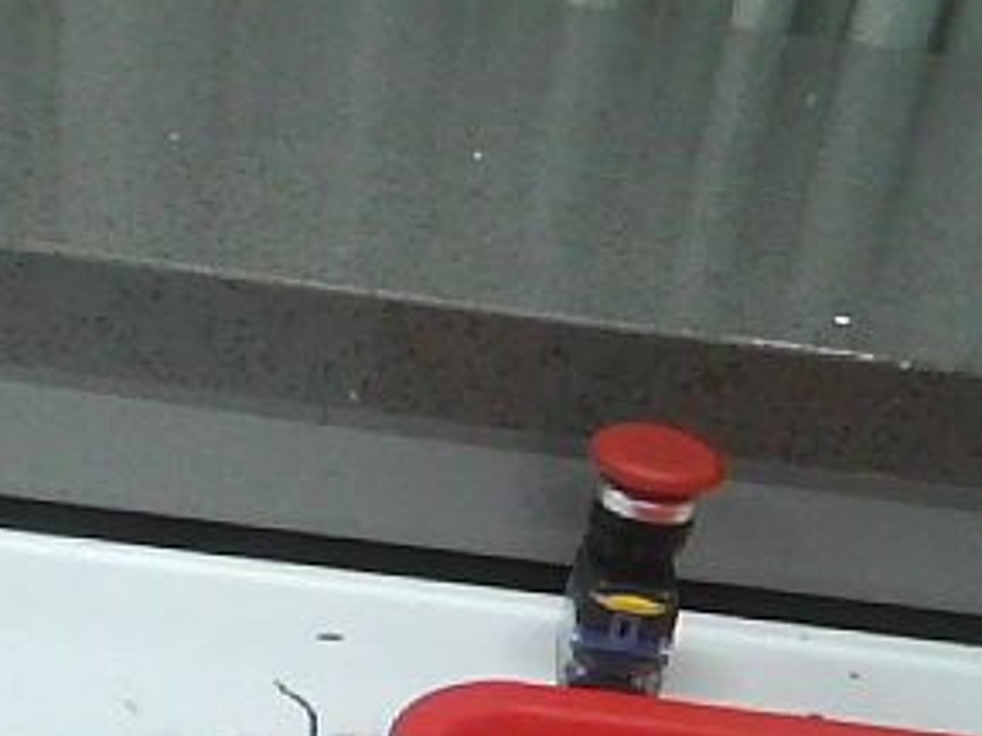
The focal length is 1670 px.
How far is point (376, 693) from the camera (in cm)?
48.4
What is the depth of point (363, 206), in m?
0.59
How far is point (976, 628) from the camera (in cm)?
56.5
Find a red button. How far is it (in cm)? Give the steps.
Position in the image: (656, 461)
Endpoints: (594, 461), (721, 461)
Apparent size = 721 − 594 = 127 px
Real size ≈ 3.7 cm
Depth = focal length × real size ÷ apparent size = 1670 × 3.7 ÷ 127 = 48.7 cm
